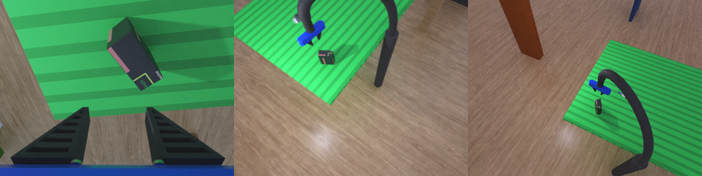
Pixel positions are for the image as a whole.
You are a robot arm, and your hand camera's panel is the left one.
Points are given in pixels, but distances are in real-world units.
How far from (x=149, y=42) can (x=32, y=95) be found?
134.8 centimetres

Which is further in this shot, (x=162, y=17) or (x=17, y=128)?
(x=17, y=128)

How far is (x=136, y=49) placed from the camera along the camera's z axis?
205 mm

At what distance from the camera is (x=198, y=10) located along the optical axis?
270 millimetres

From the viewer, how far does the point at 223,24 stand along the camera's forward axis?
283 mm

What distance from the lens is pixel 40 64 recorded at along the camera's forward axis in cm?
32.5

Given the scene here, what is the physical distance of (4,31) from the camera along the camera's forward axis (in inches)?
42.74

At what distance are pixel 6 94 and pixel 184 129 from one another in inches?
66.51

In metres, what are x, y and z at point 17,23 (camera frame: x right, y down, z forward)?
(-0.177, -0.113, 0.283)

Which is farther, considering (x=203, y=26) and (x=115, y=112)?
(x=115, y=112)

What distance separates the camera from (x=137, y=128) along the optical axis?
160.0 centimetres

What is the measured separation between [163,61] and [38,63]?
0.25 meters

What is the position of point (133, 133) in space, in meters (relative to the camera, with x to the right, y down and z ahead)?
(0.171, 0.460, 1.638)

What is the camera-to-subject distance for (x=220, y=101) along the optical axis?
14.88 inches

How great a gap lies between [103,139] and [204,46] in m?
1.55

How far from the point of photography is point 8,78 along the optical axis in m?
1.29

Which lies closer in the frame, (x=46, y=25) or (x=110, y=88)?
(x=46, y=25)
